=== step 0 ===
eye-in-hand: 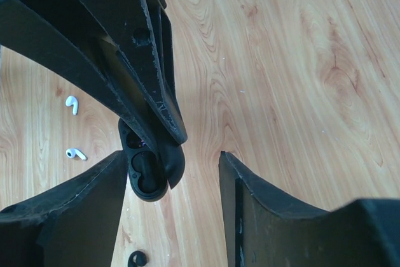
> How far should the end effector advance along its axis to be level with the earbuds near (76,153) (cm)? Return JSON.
{"value_cm": 15.2}
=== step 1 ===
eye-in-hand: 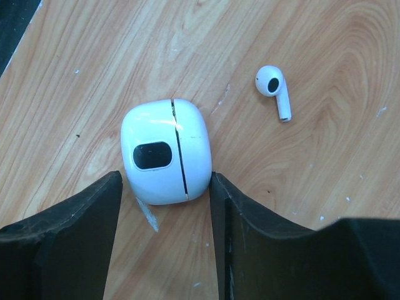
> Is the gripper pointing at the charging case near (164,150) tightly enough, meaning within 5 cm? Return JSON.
{"value": true}
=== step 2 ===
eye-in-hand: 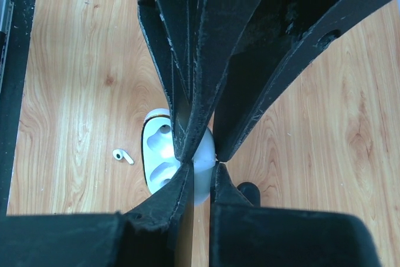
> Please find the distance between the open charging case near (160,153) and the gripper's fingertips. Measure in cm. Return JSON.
{"value_cm": 2.5}
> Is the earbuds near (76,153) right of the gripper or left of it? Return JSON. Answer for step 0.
{"value": "left"}
